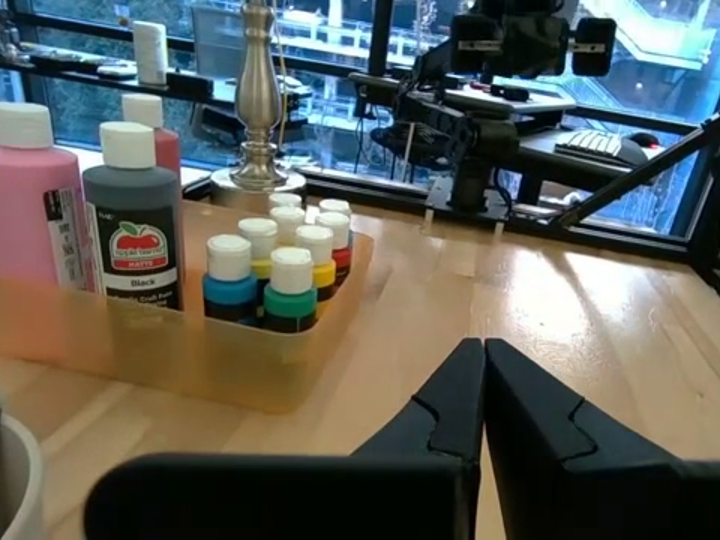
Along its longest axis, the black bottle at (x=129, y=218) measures one hundred eight millimetres.
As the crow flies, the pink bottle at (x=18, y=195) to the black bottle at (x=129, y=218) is sixty-six millimetres.
